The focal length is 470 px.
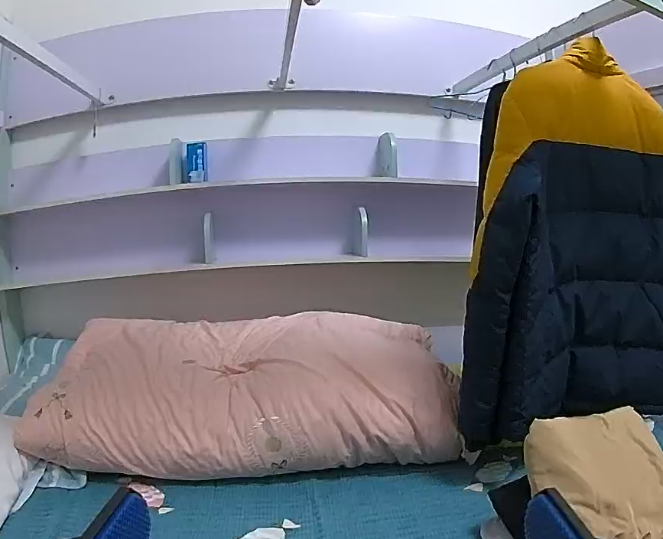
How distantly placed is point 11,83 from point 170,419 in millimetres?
1250

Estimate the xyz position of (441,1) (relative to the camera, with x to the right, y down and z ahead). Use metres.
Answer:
(0.377, -0.969, 1.449)

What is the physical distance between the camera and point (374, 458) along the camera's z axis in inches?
34.11

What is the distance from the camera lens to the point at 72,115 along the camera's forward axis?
51.26 inches

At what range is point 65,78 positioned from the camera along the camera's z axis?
987 mm

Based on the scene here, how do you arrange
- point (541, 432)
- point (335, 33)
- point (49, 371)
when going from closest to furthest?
point (541, 432) < point (49, 371) < point (335, 33)

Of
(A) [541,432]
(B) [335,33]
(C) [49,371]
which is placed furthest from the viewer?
(B) [335,33]

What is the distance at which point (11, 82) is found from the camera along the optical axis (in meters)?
1.208

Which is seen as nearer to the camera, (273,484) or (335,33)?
(273,484)

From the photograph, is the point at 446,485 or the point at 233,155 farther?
the point at 233,155

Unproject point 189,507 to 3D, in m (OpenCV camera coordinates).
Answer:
(-0.270, 0.433, 0.767)

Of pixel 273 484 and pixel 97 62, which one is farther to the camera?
pixel 97 62

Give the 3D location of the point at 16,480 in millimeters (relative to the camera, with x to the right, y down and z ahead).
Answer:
(-655, 396, 733)

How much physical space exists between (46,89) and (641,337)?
1745 mm

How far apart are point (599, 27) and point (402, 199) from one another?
32.88 inches

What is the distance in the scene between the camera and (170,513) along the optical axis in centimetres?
74.5

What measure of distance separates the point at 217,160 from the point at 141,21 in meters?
0.548

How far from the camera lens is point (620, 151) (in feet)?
2.486

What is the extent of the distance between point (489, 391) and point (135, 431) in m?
0.673

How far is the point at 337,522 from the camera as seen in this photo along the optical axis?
72.7cm

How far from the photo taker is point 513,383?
2.468ft

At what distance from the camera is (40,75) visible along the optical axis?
1.230 metres

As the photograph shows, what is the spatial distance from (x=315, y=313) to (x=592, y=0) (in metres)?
1.766
